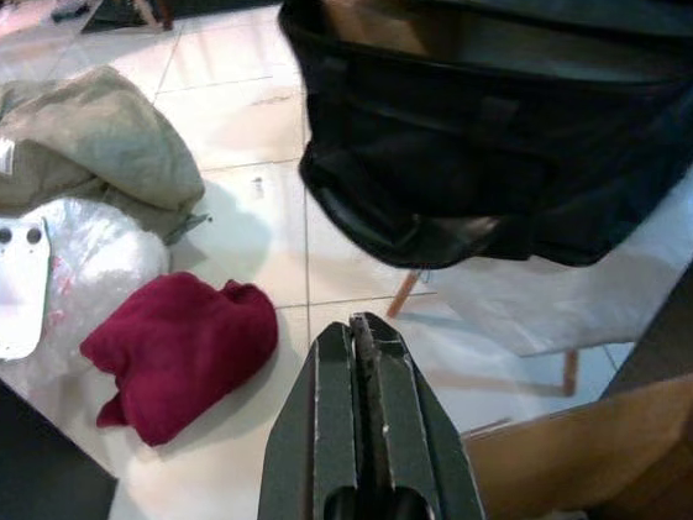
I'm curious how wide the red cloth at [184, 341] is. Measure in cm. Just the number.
32.2
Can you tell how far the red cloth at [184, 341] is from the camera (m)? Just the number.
0.853
